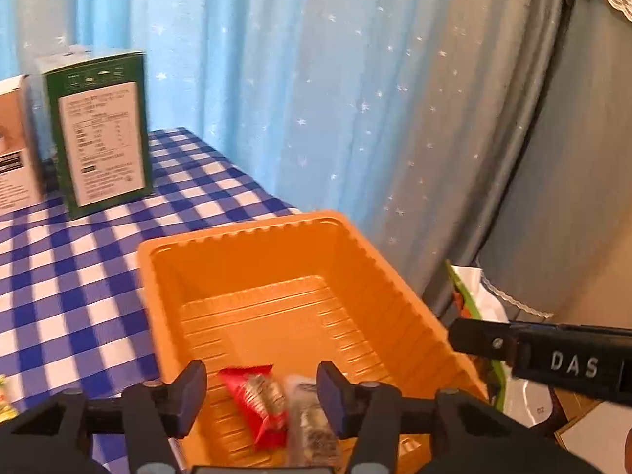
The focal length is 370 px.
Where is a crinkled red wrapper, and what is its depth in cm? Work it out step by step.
Pixel: (247, 383)
Endpoints: (241, 413), (282, 392)
Size in the image = √((282 − 241)² + (413 − 392)²) = 46 px
True size ≈ 3.4 cm
Depth = focal length × true size / size in the image = 370 × 3.4 / 46 = 27.3 cm
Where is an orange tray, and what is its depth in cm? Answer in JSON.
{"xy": [293, 293], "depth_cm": 37.7}
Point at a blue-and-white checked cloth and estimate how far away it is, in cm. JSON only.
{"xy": [32, 295], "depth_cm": 33.7}
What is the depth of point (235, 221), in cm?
45.4
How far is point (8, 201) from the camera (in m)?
0.43
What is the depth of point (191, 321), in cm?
33.8
